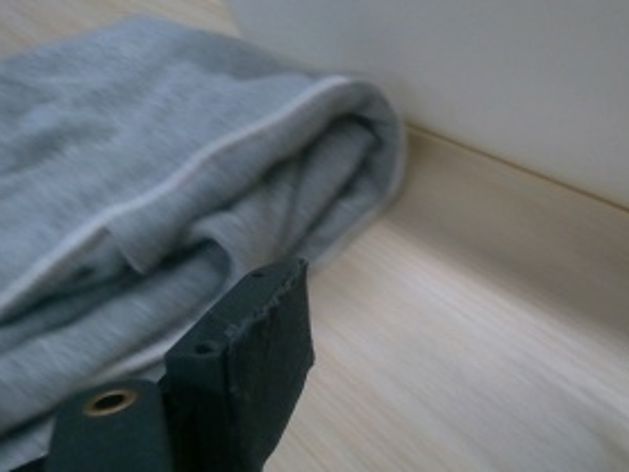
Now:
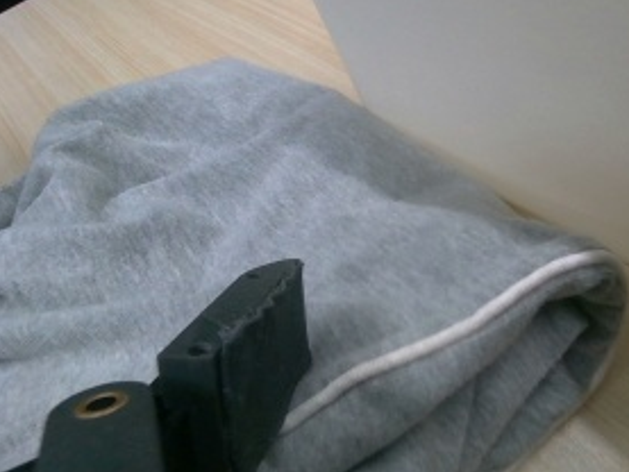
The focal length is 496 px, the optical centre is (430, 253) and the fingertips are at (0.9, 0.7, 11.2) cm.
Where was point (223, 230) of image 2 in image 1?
[122, 128]
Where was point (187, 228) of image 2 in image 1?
[92, 130]
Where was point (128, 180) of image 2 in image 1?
[37, 100]
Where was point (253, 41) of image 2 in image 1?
[159, 6]
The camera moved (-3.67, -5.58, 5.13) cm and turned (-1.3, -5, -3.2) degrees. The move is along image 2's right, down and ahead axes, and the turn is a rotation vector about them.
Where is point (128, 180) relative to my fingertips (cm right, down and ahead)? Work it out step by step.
In image 1: (37, 100)
Lens distortion: small
Without the rotation = (37, 100) rotated by (1.3, 5, 3.2) degrees = (109, 78)
Shift in y = 78 - 180 = -102 px
Pixels from centre = 78 - 253 = -175 px
Depth = (focal length * move down - pixels from centre * move ahead) / shift = (496 * (-5.58) - (-175) * 5.13) / (-102) = (-2767.68 - (-897.75)) / (-102) = -1869.93 / (-102) = 18.3 cm
Right of the camera ≈ -11.3 cm
Down from the camera ≈ -2.7 cm
Offset = (right, down, depth) - fingertips = (-11.3, -2.7, 18.3) - (0.9, 0.7, 11.2) = (-12.2, -3.4, 7.1) cm
Would the fingertips close on that exact spot? no
